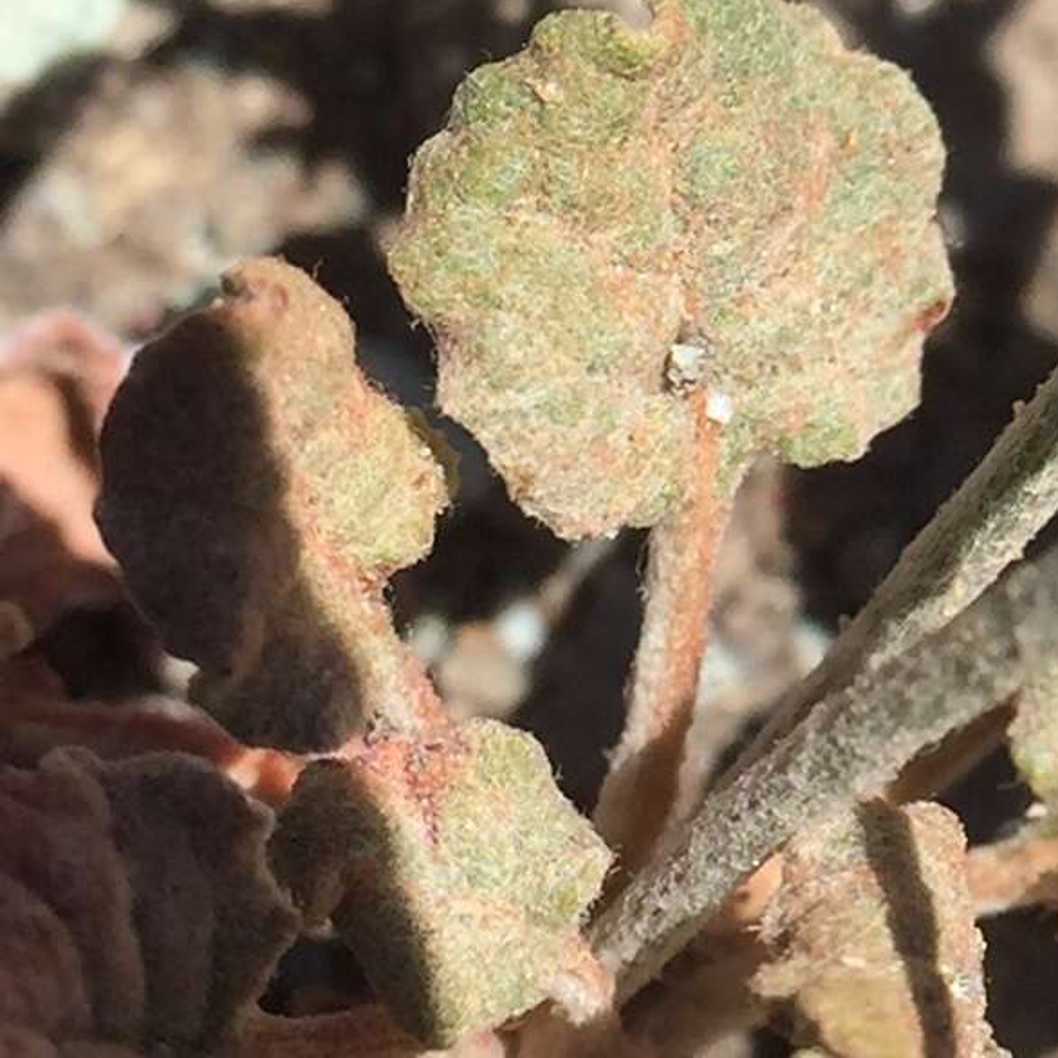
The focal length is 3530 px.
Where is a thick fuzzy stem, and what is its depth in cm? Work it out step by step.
Location: (667, 658)
Opposite edges: (627, 871), (703, 394)
Apparent size = √((703 - 627)² + (871 - 394)²) = 483 px
Real size ≈ 1.4 cm
Distance = focal length × real size / apparent size = 3530 × 1.4 / 483 = 10.2 cm
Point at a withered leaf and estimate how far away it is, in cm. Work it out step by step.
Location: (677, 246)
Opposite edges: (472, 430), (883, 62)
Apparent size = √((883 - 472)² + (430 - 62)²) = 552 px
Real size ≈ 1.4 cm
Distance = focal length × real size / apparent size = 3530 × 1.4 / 552 = 9.0 cm
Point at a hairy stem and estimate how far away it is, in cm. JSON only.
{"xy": [887, 728], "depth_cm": 8.1}
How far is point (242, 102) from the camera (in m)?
0.13
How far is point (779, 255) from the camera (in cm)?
9.4
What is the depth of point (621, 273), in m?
0.09
